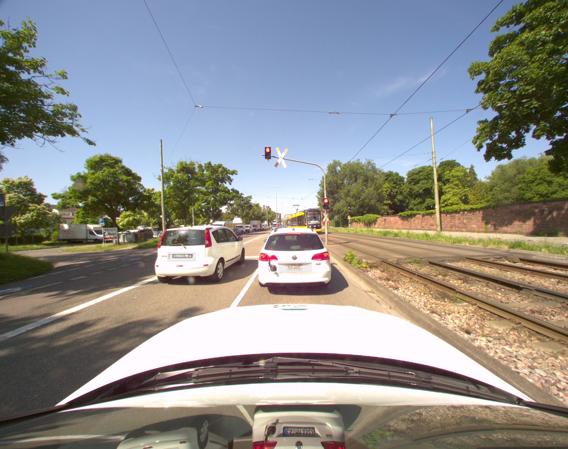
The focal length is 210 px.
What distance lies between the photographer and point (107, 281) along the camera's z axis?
6.29m

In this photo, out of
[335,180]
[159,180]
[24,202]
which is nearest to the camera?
[159,180]

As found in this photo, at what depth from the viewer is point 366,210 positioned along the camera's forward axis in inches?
2265

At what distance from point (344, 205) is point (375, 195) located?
9610 millimetres

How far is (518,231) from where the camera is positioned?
13.6 metres

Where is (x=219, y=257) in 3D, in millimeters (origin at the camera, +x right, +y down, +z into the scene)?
(-1857, 929, 5769)

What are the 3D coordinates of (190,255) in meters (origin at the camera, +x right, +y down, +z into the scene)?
(-2.54, 0.82, 5.54)

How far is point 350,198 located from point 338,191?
19.1 feet

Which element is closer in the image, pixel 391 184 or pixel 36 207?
pixel 36 207

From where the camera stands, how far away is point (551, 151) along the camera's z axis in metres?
10.6

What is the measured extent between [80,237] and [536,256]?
49.6 m

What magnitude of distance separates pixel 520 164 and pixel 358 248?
261 ft

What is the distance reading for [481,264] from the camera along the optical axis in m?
7.03

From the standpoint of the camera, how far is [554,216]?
38.5 ft

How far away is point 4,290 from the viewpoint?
20.3ft

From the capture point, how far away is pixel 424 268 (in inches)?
270

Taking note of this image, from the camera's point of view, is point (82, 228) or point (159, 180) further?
point (82, 228)

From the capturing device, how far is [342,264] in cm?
782

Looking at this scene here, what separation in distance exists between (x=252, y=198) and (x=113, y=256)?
142 ft

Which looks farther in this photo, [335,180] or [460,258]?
[335,180]

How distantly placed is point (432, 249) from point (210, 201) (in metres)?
32.6

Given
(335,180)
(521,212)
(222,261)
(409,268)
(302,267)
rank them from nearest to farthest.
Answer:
(302,267)
(222,261)
(409,268)
(521,212)
(335,180)

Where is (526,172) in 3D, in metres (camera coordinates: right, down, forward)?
(58.13, -12.29, 51.81)
